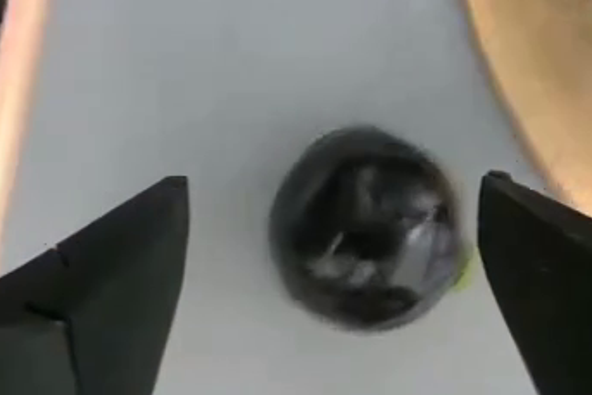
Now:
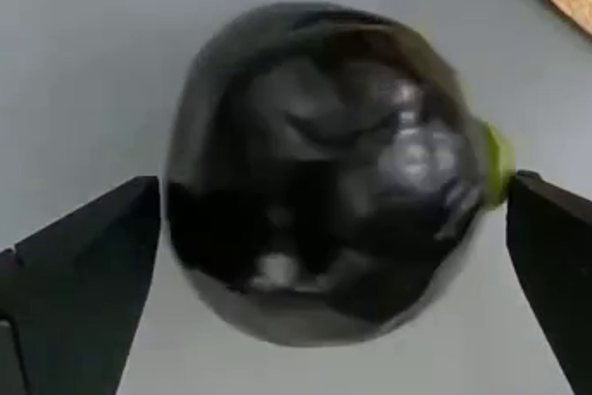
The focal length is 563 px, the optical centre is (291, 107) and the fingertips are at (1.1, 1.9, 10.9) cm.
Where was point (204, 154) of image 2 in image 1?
[307, 208]
